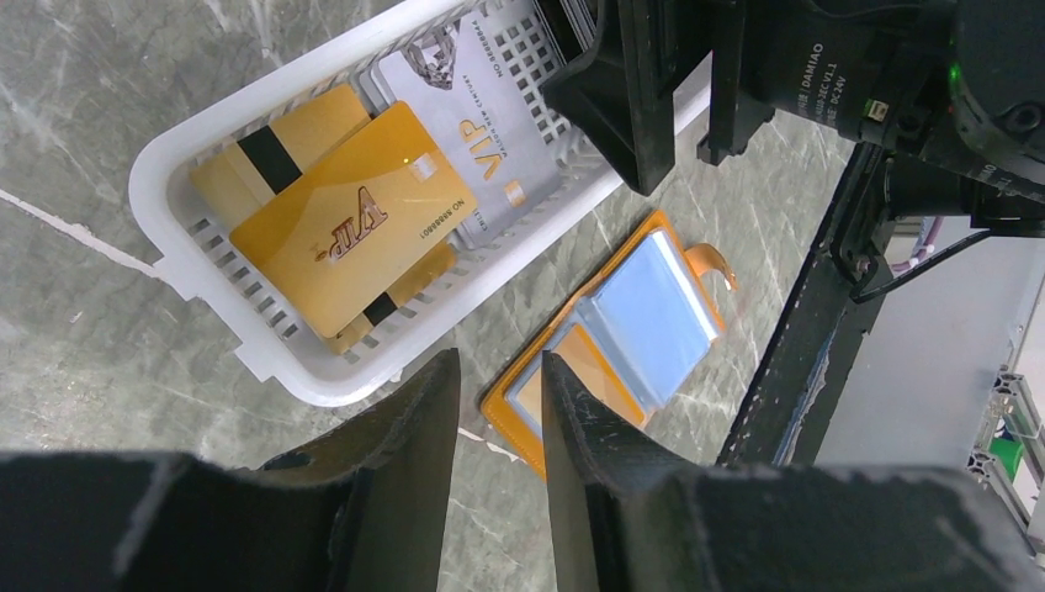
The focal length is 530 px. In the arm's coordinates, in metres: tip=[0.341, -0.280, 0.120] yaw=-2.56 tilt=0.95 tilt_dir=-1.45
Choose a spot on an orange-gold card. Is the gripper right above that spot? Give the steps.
Orange-gold card: at (378, 202)
Spot straight below the gripper: (407, 331)
Offset right in the image ≈ -0.008 m
Offset up in the image ≈ 0.050 m
Image right, in the arm's axes = (cos(yaw), sin(yaw)) = (cos(-2.56), sin(-2.56)) = (-0.836, -0.549)
Image up, in the arm's axes = (-sin(yaw), cos(yaw)) = (0.549, -0.836)
Move = offset right * image right + offset up * image up = -0.008 * (-0.836, -0.549) + 0.050 * (0.549, -0.836) = (0.034, -0.037) m
New position = tip + move = (0.341, -0.280) + (0.034, -0.037) = (0.375, -0.317) m
Distance to move = sqrt(0.034^2 + (-0.037)^2) = 0.050 m
Lined up (within 0.02 m)? 0.050 >= 0.02, so no
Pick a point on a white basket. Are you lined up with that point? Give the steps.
White basket: at (205, 270)
Spot straight below the gripper: (407, 331)
Offset right in the image ≈ -0.069 m
Offset up in the image ≈ 0.024 m
Image right, in the arm's axes = (cos(yaw), sin(yaw)) = (cos(-2.56), sin(-2.56)) = (-0.836, -0.549)
Image up, in the arm's axes = (-sin(yaw), cos(yaw)) = (0.549, -0.836)
Move = offset right * image right + offset up * image up = -0.069 * (-0.836, -0.549) + 0.024 * (0.549, -0.836) = (0.071, 0.018) m
New position = tip + move = (0.341, -0.280) + (0.071, 0.018) = (0.412, -0.262) m
Distance to move = sqrt(0.071^2 + 0.018^2) = 0.073 m
Lined up (within 0.02 m)? 0.073 >= 0.02, so no
